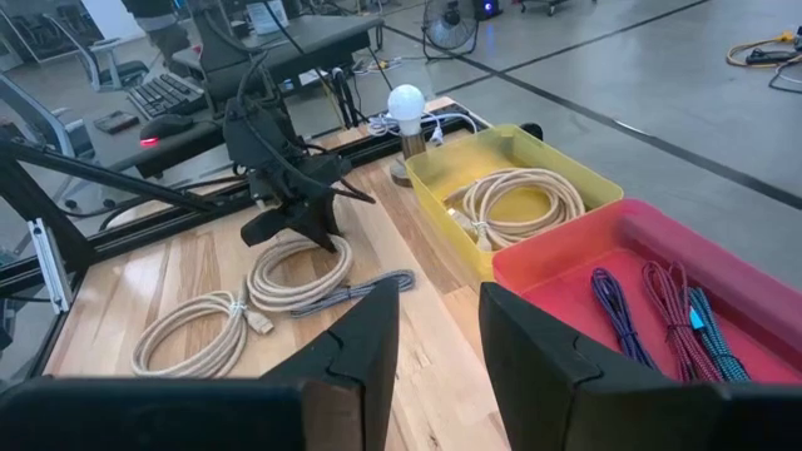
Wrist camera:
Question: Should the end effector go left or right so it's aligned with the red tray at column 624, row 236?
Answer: right

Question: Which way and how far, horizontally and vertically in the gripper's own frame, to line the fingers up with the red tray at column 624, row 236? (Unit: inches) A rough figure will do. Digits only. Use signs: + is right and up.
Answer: (9, -5)

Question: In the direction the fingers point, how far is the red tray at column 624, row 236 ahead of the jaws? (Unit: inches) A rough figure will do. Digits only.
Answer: 13

